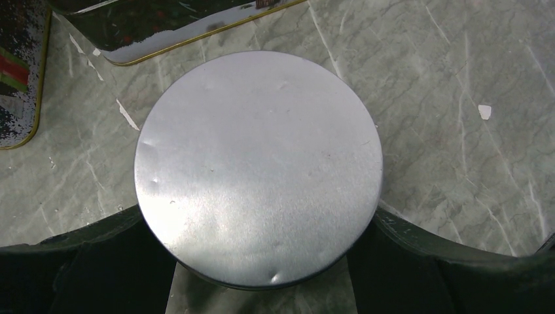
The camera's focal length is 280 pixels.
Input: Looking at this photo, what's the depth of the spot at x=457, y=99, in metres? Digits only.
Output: 0.173
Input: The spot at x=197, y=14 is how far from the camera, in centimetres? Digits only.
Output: 16.3
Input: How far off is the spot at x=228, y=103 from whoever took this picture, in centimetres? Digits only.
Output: 9.7
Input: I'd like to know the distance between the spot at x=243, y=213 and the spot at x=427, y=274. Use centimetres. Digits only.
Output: 5.1
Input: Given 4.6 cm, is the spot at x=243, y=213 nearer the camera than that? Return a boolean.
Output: false
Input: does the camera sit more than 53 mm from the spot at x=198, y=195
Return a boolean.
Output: true
